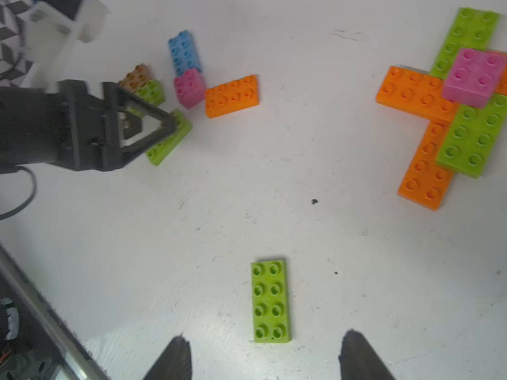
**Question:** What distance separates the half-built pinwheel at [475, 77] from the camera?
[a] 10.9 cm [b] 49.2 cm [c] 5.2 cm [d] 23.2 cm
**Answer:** [d] 23.2 cm

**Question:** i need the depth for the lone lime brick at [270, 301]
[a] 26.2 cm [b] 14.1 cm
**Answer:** [a] 26.2 cm

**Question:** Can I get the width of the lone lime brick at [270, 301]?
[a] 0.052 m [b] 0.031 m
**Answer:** [b] 0.031 m

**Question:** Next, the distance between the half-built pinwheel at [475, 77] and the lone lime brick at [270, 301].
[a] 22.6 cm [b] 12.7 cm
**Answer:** [a] 22.6 cm

